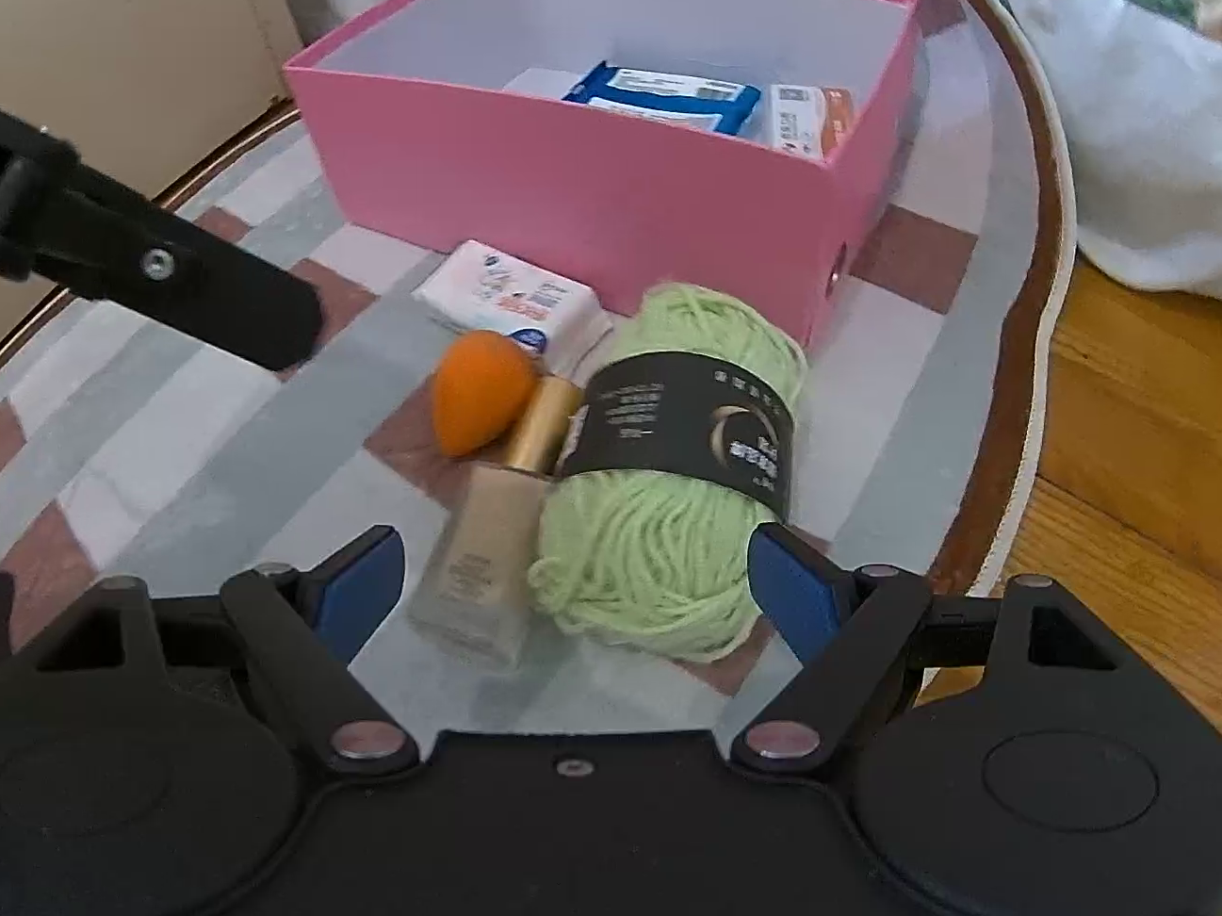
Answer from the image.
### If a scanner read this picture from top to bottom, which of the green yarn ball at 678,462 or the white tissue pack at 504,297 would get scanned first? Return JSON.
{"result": "the white tissue pack"}

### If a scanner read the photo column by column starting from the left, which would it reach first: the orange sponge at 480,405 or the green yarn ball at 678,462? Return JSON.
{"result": "the orange sponge"}

